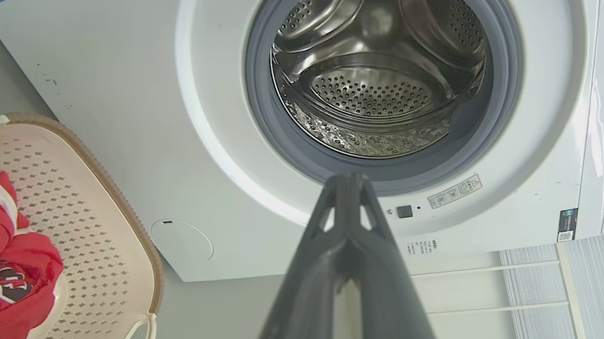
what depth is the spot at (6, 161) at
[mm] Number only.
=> 456
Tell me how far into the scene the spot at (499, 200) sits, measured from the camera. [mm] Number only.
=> 484
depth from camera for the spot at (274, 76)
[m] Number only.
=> 0.493
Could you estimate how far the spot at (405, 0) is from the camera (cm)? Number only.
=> 70.8
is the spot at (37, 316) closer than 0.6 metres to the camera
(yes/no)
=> Yes
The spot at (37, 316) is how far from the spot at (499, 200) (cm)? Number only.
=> 60.0
